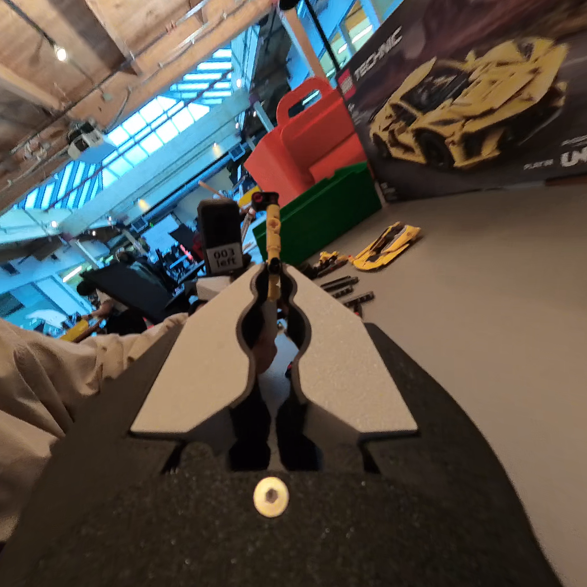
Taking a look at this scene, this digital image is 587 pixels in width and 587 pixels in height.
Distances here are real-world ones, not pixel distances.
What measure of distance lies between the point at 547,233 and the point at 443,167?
22.5cm

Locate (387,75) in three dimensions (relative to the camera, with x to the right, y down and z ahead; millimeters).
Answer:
(139, -329, 455)

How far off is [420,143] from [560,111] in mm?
185

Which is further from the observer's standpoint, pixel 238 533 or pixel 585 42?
pixel 585 42

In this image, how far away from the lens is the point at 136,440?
60 mm

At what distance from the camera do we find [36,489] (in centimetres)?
5.1

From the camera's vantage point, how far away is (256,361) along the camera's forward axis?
29.6 centimetres

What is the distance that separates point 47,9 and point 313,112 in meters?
4.073

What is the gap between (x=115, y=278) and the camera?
1.336 meters

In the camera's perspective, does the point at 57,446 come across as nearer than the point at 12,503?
Yes

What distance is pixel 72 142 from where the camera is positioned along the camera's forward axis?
154.04 inches

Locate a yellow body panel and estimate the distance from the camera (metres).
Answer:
(385, 242), 0.464 metres

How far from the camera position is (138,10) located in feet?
11.730

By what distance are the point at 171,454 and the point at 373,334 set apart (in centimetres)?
6.4

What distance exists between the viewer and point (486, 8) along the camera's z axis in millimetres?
314

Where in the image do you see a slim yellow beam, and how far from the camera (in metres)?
(273, 237), 0.154 metres

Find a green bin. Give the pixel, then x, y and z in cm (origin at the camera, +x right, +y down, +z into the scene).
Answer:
(320,211), at (5.2, -17.0, 61.0)

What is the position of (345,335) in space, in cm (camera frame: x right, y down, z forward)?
(1.6, 1.3, 9.1)

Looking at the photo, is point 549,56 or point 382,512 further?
point 549,56

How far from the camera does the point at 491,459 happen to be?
0.061 metres
